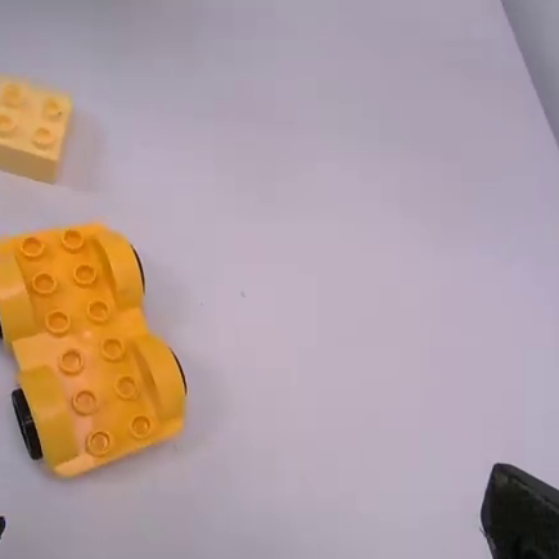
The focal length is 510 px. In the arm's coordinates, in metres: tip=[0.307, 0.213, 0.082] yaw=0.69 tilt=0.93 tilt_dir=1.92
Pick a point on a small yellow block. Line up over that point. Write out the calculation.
Small yellow block: at (23, 130)
Spot straight below the gripper: (117, 514)
Gap right in the picture ≈ -0.058 m
Gap up in the picture ≈ 0.151 m
Picture right, in the arm's axes = (cos(yaw), sin(yaw)) = (cos(0.69), sin(0.69)) = (0.771, 0.637)
Picture up, in the arm's axes = (-sin(yaw), cos(yaw)) = (-0.637, 0.771)
Move = gap right * picture right + gap up * picture up = -0.058 * (0.771, 0.637) + 0.151 * (-0.637, 0.771) = (-0.141, 0.079) m
Goal = tip + move = (0.307, 0.213) + (-0.141, 0.079) = (0.166, 0.292) m
Length of the move = sqrt((-0.141)^2 + 0.079^2) = 0.162 m
Lined up before moving (within 0.02 m)? 0.162 >= 0.02, so no
